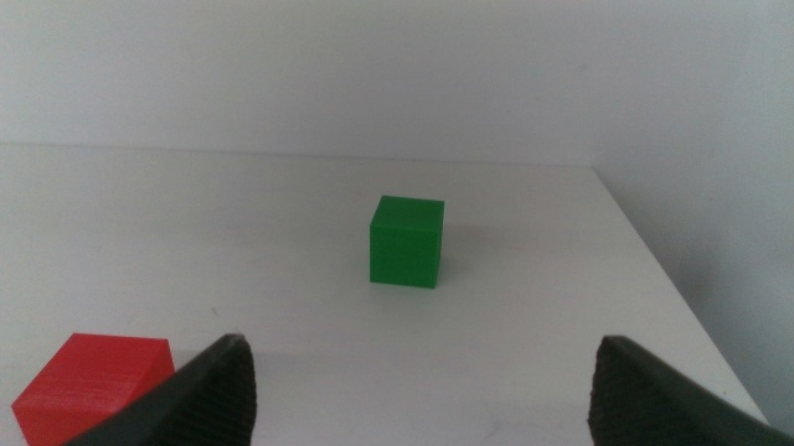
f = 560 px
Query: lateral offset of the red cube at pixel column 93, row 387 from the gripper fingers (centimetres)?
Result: Around 15.1 centimetres left.
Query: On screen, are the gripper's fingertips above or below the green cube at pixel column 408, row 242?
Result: In the frame, the gripper's fingertips are below the green cube at pixel column 408, row 242.
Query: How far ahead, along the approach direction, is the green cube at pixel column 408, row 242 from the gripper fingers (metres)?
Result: Still 0.282 metres.
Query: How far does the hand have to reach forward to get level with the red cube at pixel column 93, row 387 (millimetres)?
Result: It's 123 millimetres.
